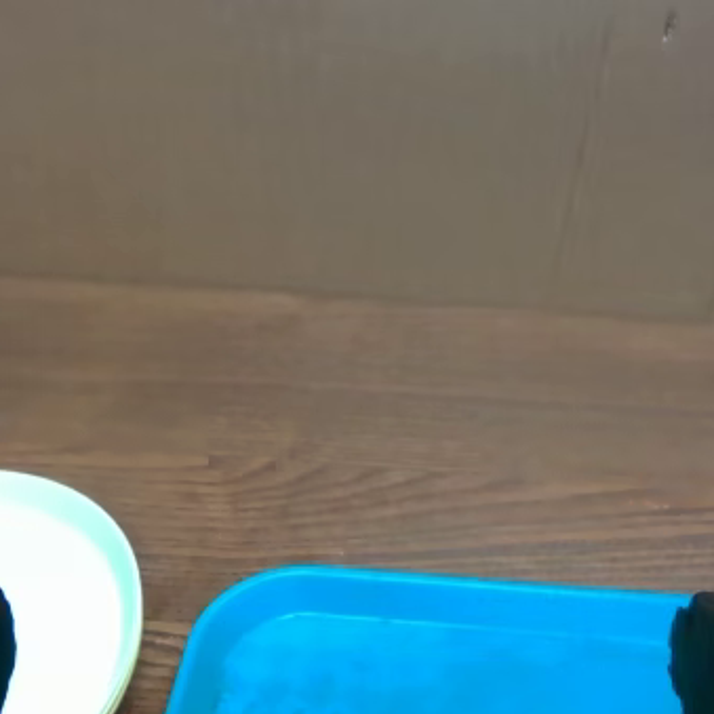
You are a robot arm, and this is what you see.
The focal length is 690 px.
Is the tray at x=350, y=662 less than 10 cm from where the fingers end?
No
